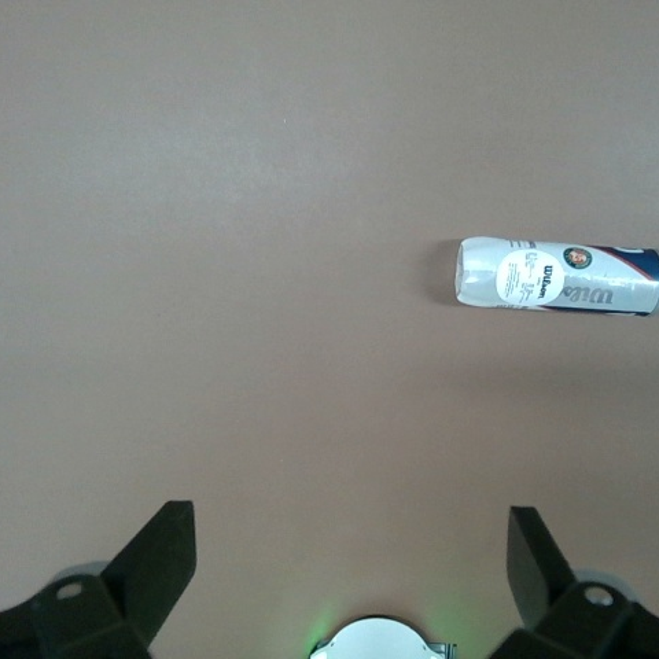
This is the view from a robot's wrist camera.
Pointing the fingers straight at the can at (501, 273) calls for a shift of 5.1in to the right and 3.6in up.
The can at (501, 273) lies ahead of the gripper tips, along the gripper axis, by 15.5in.
